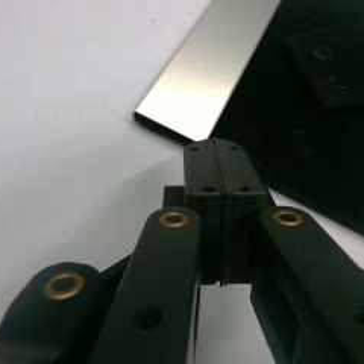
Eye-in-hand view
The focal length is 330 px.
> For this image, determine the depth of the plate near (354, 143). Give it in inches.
Roughly 5.6 inches.
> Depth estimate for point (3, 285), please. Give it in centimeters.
9.6 centimeters from the camera.
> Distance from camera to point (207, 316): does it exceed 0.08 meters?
Yes
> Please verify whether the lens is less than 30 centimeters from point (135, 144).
Yes
